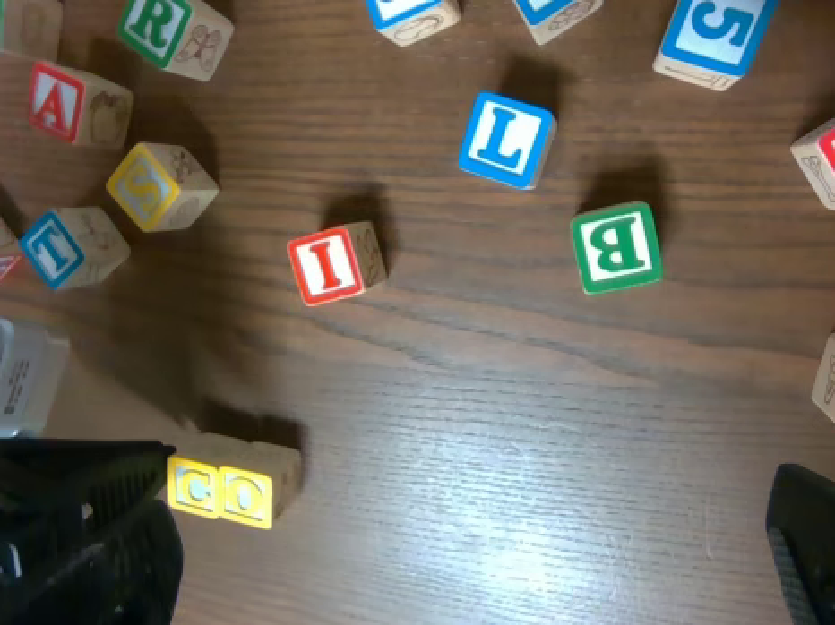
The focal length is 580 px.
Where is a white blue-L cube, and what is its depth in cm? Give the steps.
Location: (513, 126)
Opposite edges: (494, 180), (520, 102)
Apparent size = √((520 − 494)² + (180 − 102)²) = 82 px
Actual size ≈ 3.0 cm
Distance from the camera = focal length × actual size / apparent size = 580 × 3.0 / 82 = 21.2 cm
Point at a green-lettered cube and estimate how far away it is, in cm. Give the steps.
Location: (611, 231)
Opposite edges: (575, 256), (656, 239)
Apparent size = √((656 − 575)² + (256 − 239)²) = 83 px
Actual size ≈ 3.0 cm
Distance from the camera = focal length × actual size / apparent size = 580 × 3.0 / 83 = 21.0 cm
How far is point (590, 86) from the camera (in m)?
0.237
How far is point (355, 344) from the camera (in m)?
0.288
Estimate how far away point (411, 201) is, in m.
0.265
